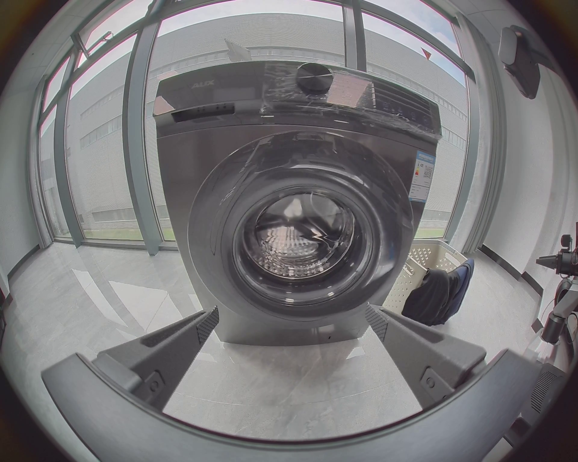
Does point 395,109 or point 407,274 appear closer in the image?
point 395,109

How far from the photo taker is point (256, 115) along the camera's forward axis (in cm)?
21.1

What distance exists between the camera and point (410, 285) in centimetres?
51.2

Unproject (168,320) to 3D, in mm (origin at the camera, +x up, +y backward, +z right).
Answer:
(-430, -568, -572)

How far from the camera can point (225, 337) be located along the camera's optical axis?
49.8 centimetres

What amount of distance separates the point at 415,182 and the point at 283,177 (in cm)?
27.9

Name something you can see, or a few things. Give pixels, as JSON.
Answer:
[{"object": "washer door", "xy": [300, 240]}]

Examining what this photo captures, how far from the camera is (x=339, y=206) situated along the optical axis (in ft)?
0.99

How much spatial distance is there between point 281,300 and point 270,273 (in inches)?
3.29

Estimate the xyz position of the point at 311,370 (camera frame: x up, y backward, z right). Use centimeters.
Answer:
(-50.9, -44.9, 8.3)

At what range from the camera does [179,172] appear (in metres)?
0.25

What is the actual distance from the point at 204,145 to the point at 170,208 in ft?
0.50

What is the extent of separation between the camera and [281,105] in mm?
202

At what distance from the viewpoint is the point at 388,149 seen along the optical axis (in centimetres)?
23.9

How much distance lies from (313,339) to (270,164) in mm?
592

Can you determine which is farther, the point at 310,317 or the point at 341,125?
the point at 310,317

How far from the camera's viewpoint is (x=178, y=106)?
0.19 meters

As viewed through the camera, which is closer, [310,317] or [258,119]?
[258,119]
